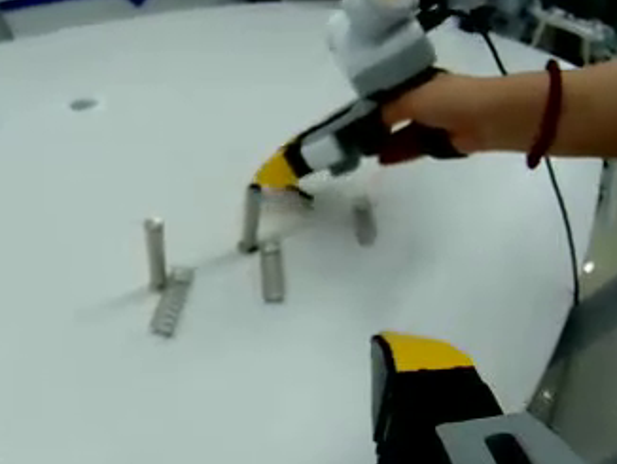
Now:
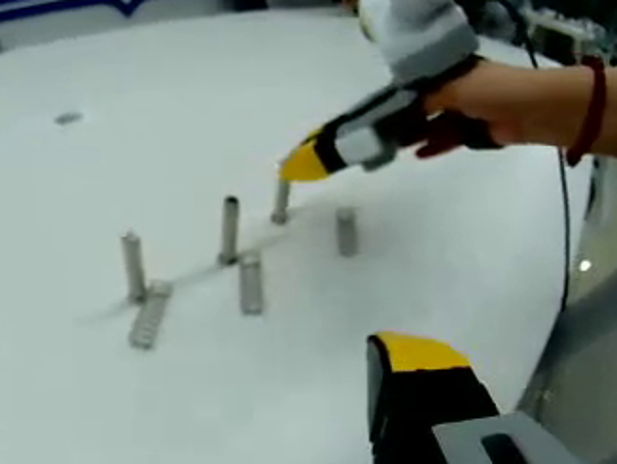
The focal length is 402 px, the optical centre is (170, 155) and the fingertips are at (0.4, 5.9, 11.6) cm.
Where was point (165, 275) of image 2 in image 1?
[186, 262]
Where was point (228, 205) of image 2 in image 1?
[250, 192]
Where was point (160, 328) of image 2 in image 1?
[181, 316]
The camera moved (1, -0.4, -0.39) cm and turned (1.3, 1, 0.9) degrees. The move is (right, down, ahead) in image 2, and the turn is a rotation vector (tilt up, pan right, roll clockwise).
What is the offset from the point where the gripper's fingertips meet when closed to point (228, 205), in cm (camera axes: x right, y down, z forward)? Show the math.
In image 1: (250, 192)
Lens distortion: small
Corrected for the turn = (250, 192) rotated by (-1.3, -1, -0.9) degrees = (244, 200)
Parallax in x = 244 - 228 = 16 px
Pixels from centre = 244 - 170 = 74 px
Depth = (focal length × move right - pixels from centre × move ahead) / parallax = (402 × 1 - 74 × (-0.39)) / 16 = (402 - (-28.86)) / 16 = 430.86 / 16 = 26.9 cm
Right of the camera = (x - centre x) × depth / focal length = (228 - 170) × 26.9 / 402 = 3.9 cm
Down from the camera = (y - centre y) × depth / focal length = (205 - 155) × 26.9 / 402 = 3.3 cm
Offset = (right, down, depth) - fingertips = (3.9, 3.3, 26.9) - (0.4, 5.9, 11.6) = (3.5, -2.6, 15.3) cm
Between the fingers? no
